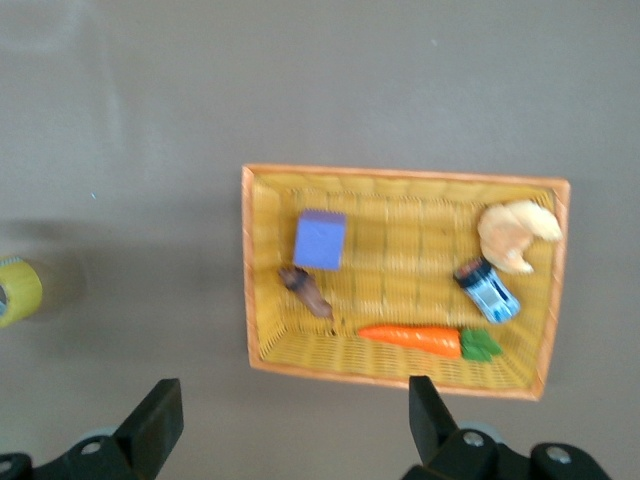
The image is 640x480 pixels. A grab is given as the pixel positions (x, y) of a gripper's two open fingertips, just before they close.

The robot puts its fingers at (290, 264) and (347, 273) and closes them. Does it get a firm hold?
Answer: No

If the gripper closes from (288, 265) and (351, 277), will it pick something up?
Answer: No

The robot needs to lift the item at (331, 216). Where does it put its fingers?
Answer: [[293, 233], [352, 243]]

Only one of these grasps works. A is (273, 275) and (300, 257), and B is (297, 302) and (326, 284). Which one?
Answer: B

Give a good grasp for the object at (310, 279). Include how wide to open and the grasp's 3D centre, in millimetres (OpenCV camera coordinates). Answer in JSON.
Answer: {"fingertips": [[293, 297], [322, 279]], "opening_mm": 49, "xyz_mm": [-20, 65, 533]}

